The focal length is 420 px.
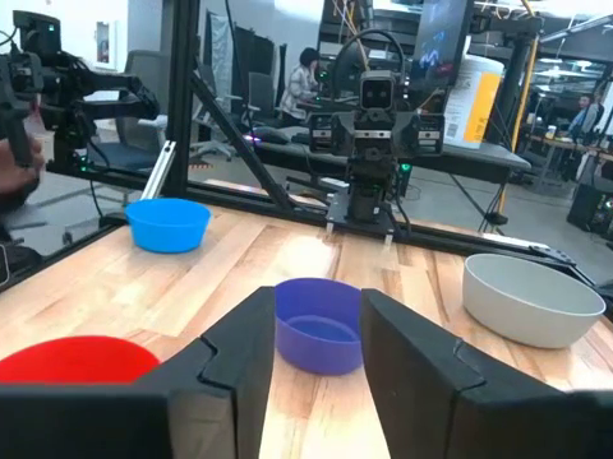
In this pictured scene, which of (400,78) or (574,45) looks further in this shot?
(574,45)

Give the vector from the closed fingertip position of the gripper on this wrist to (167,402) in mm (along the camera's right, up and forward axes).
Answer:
(-17, 5, -76)

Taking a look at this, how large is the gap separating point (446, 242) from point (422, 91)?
62.6 centimetres

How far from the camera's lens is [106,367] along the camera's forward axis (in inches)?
11.90

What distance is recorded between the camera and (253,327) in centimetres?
7.9

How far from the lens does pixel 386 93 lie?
58.2 centimetres

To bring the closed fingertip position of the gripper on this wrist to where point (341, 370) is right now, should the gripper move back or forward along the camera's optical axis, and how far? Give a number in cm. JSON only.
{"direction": "forward", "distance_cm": 26.9}

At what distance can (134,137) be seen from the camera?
2434 millimetres

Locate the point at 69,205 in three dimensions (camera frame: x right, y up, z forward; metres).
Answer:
(-1.670, 0.166, 2.839)

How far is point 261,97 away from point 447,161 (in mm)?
3717

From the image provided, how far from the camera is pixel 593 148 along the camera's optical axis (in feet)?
15.27

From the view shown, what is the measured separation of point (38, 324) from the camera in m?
0.38

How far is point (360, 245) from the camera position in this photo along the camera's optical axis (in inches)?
28.22

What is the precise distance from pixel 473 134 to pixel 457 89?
0.12 meters

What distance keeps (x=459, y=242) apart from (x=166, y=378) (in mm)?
773

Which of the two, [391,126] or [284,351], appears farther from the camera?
[391,126]

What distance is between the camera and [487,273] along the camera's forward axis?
594mm

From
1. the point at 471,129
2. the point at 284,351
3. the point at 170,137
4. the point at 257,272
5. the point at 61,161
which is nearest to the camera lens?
the point at 284,351

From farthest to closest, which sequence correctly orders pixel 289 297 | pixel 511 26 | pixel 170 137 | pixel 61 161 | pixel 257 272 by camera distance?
pixel 511 26
pixel 61 161
pixel 170 137
pixel 257 272
pixel 289 297

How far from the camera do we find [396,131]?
0.53 meters

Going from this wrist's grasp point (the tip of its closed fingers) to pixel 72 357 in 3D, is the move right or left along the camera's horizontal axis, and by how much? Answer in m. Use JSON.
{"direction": "left", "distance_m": 0.178}

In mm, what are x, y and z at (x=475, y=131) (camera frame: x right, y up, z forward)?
(433, 250, 1086)

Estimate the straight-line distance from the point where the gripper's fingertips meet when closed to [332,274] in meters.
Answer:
0.48

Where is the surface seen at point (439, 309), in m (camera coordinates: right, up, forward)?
(0.173, -0.104, 0.547)

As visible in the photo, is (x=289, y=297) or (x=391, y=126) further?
(x=391, y=126)

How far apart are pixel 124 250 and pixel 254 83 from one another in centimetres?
421.7

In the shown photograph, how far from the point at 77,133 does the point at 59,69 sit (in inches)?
5.08
